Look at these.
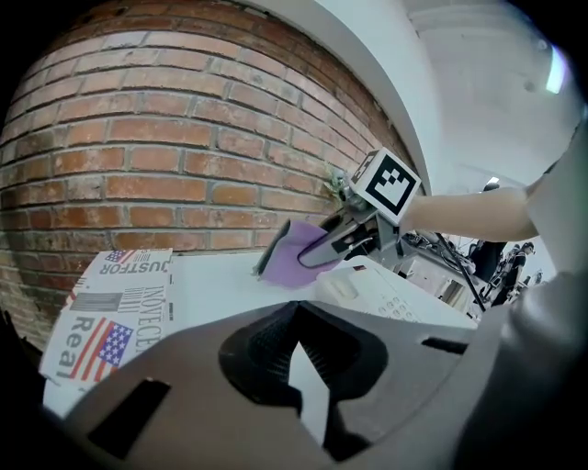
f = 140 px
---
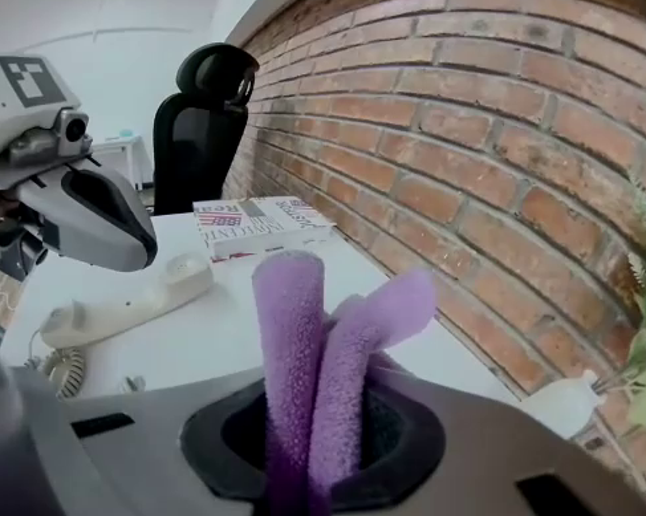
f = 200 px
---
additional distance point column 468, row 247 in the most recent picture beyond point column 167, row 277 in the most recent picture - 6.1 cm.
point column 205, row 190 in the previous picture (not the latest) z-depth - 26.7 cm.
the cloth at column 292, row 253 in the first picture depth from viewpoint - 20.8 cm.
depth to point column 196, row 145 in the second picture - 47.5 cm.
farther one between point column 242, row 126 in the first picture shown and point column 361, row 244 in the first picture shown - Point column 242, row 126 in the first picture shown.
